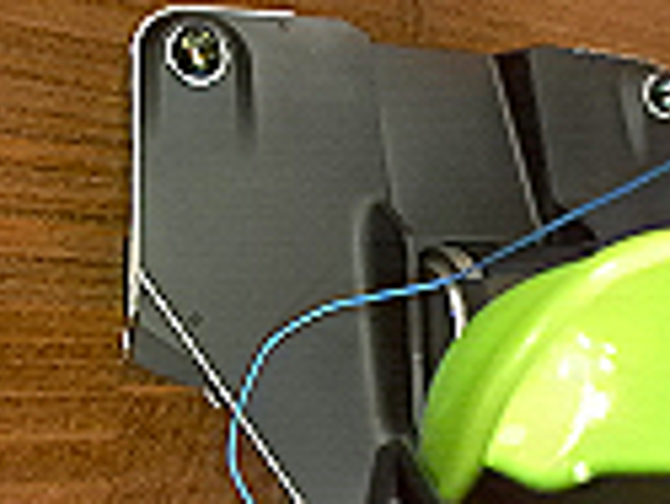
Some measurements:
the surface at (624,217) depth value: 54.2 centimeters.
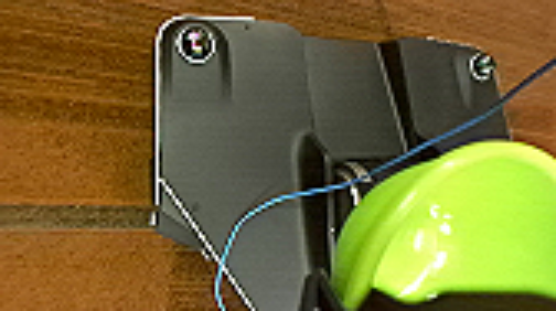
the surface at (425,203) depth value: 14.9 centimeters.
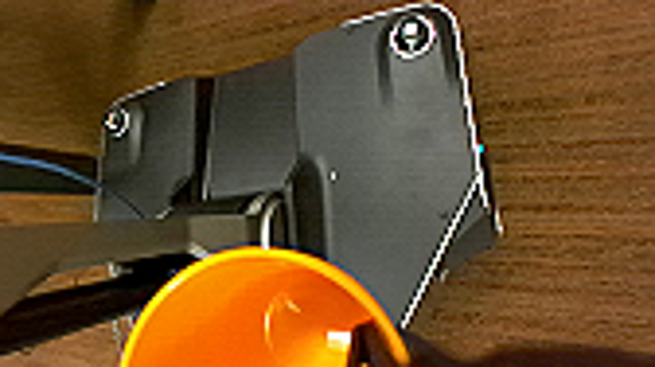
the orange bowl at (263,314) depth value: 16.2 centimeters.
